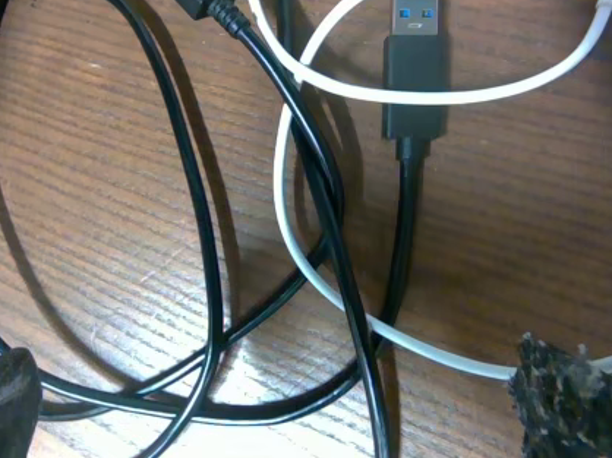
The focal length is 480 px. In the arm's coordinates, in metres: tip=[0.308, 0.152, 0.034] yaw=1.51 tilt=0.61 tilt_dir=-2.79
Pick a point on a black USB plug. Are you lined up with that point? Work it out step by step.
Black USB plug: pixel (413, 47)
Where the gripper would land, going straight down: (308, 367)
Error right in the picture ≈ 0.031 m
Error up in the picture ≈ 0.087 m
Picture right, in the arm's axes = (cos(yaw), sin(yaw)) = (cos(1.51), sin(1.51)) = (0.061, 0.998)
Picture up, in the arm's axes = (-sin(yaw), cos(yaw)) = (-0.998, 0.061)
Move = error right · picture right + error up · picture up = 0.031 · (0.061, 0.998) + 0.087 · (-0.998, 0.061) = (-0.085, 0.036) m
Target = tip + move = (0.308, 0.152) + (-0.085, 0.036) = (0.223, 0.188) m
Distance to move = √((-0.085)² + 0.036²) = 0.092 m
Lined up (within 0.02 m)? 0.092 ≥ 0.02, so no
